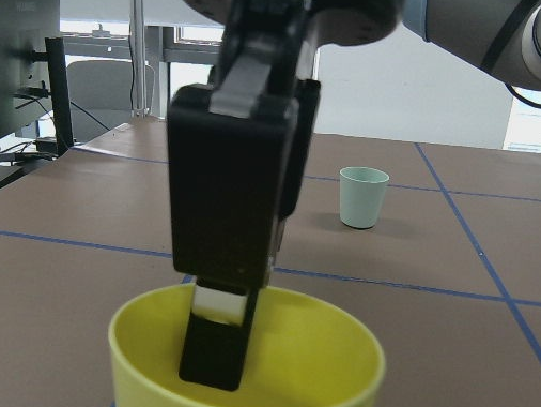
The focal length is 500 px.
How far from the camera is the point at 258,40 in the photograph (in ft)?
0.44

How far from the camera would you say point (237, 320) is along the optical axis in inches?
5.25

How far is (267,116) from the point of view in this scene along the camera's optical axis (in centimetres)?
12.1

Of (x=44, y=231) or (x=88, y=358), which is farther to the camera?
(x=44, y=231)

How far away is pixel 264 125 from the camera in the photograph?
0.12m

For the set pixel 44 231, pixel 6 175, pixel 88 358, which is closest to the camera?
pixel 88 358

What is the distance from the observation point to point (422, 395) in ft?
1.54

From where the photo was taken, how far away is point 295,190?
0.596 feet

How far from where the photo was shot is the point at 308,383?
0.15 meters

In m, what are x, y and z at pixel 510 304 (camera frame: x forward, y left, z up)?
(0.630, -0.297, -0.125)

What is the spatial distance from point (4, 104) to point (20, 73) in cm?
9.8

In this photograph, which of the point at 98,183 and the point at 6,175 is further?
the point at 6,175

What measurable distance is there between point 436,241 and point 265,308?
68.3 cm

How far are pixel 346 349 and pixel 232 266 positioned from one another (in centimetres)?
4.2

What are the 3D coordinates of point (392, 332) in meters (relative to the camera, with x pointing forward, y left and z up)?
(0.554, -0.134, -0.141)

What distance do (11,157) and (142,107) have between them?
0.39 metres

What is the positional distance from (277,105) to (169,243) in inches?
23.85

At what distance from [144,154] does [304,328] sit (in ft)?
3.21

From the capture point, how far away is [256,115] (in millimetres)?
121

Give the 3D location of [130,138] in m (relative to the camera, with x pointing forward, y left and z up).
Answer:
(1.186, 0.338, 0.157)

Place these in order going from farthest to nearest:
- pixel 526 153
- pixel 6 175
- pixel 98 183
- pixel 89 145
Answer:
1. pixel 526 153
2. pixel 89 145
3. pixel 6 175
4. pixel 98 183

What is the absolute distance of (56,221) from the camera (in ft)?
2.43

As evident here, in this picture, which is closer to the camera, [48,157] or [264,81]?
[264,81]
